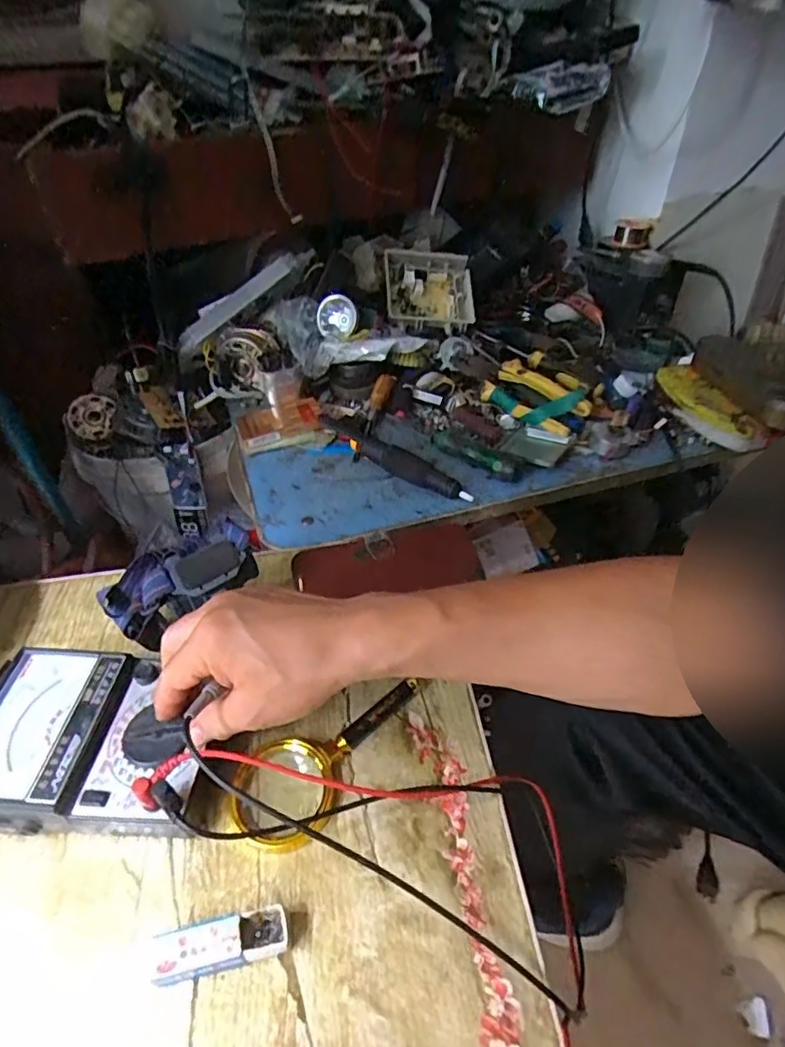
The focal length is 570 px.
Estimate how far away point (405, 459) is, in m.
0.624
